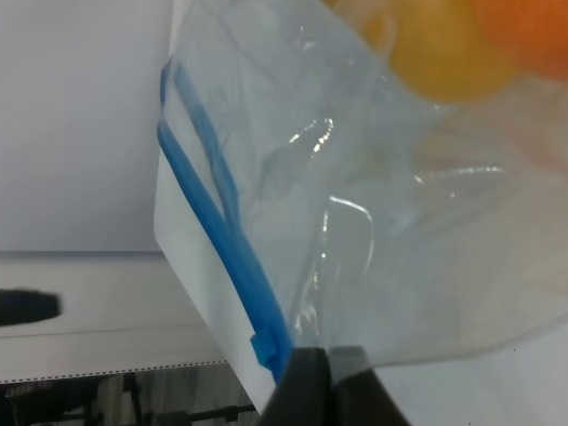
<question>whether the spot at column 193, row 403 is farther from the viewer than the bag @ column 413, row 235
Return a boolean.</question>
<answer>True</answer>
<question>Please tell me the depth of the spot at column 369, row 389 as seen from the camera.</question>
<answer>Approximately 97 millimeters</answer>
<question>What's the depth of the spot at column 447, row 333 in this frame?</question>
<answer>Approximately 275 millimeters</answer>
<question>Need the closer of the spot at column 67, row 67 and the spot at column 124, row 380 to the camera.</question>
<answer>The spot at column 67, row 67</answer>
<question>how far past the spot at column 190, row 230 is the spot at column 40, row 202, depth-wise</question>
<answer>Approximately 153 millimeters</answer>
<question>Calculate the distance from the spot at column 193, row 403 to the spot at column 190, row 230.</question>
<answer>Approximately 1722 millimeters</answer>
